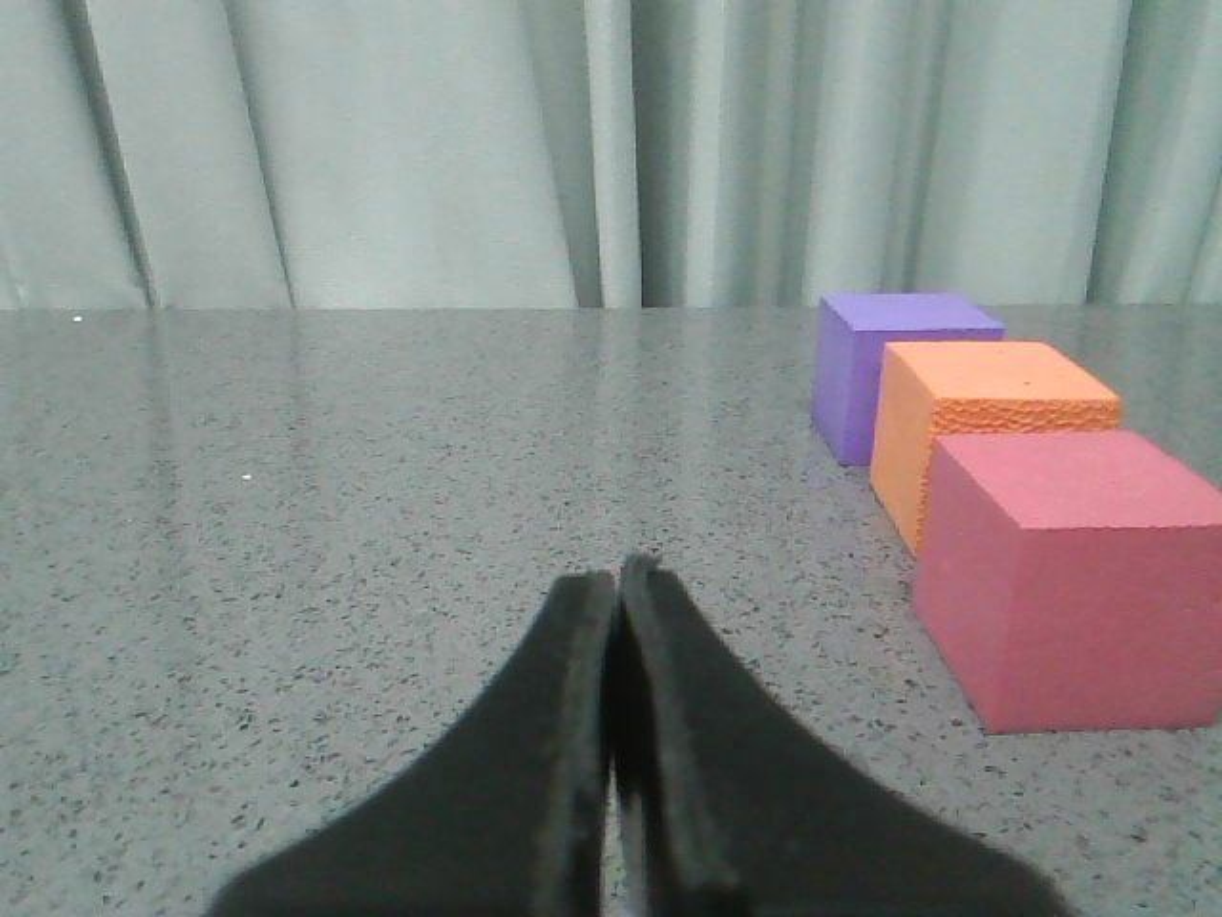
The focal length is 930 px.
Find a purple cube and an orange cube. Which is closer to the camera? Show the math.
Purple cube: at (860, 323), depth ≈ 38.5 cm
Orange cube: at (944, 386), depth ≈ 31.0 cm
Depths: 31.0 < 38.5
Closer: orange cube
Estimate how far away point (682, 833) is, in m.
0.066
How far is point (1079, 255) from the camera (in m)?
0.636
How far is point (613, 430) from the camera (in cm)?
43.7
